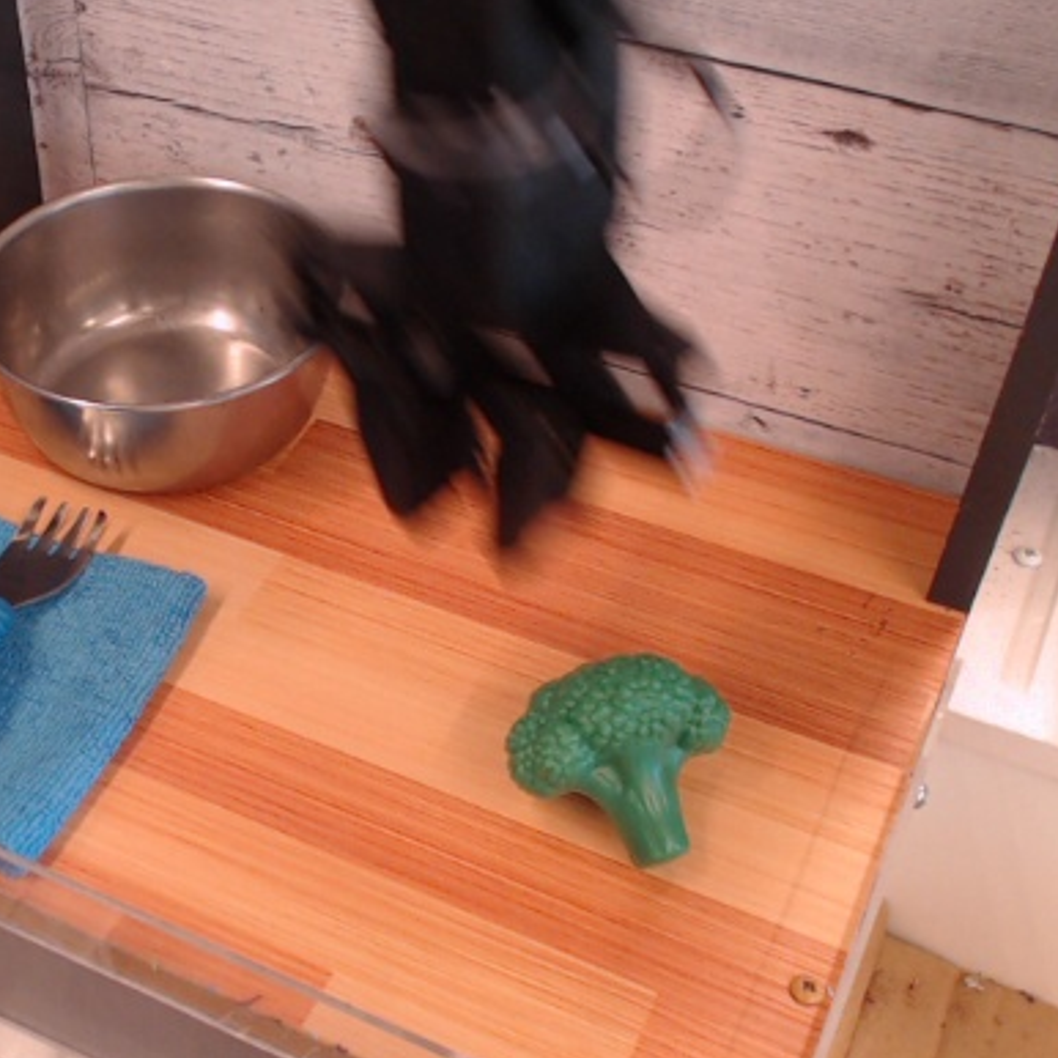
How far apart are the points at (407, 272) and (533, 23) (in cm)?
6.4
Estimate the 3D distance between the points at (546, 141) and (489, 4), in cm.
2.9
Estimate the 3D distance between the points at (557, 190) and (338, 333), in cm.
7.0
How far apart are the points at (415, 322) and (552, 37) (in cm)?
7.0
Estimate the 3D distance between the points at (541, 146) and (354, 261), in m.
0.069
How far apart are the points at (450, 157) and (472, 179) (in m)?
0.006
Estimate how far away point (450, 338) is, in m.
0.349
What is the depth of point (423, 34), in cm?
30.6
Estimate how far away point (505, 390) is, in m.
0.362
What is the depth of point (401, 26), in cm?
30.8
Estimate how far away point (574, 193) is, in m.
0.338
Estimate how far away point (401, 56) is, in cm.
31.2
